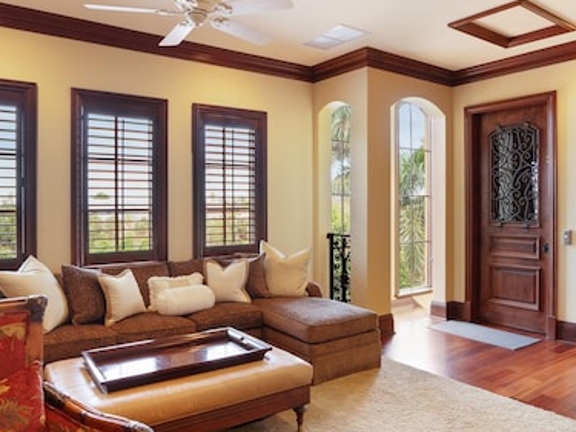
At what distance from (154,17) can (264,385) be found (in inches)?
121

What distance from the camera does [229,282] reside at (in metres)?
4.49

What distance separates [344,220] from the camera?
21.5 ft

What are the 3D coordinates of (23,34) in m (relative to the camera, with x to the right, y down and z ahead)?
(-2.10, -1.46, 4.18)

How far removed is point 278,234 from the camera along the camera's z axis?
18.1 feet

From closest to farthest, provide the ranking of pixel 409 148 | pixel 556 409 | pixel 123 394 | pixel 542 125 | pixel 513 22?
pixel 123 394 < pixel 556 409 < pixel 513 22 < pixel 542 125 < pixel 409 148

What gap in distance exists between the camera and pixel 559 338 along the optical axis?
475cm

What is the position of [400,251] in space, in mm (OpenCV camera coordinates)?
(1591, 493, 6955)

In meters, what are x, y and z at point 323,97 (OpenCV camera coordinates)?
(0.41, -1.34, 5.59)

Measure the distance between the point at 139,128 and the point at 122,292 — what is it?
62.8 inches

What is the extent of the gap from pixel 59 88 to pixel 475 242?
14.6ft

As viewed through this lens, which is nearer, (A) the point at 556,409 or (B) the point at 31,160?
(A) the point at 556,409

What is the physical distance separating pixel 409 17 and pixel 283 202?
7.77 ft

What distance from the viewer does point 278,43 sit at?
4.81 metres

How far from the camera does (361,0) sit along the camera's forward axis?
3.68m

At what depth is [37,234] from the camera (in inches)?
168

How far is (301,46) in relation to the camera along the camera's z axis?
4885 mm

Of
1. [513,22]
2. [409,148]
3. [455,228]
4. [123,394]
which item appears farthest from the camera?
[409,148]

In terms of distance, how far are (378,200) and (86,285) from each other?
2784 millimetres

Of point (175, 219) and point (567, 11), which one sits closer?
point (567, 11)

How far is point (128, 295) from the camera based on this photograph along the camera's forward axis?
12.9 ft

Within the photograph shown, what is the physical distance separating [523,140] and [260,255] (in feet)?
9.88
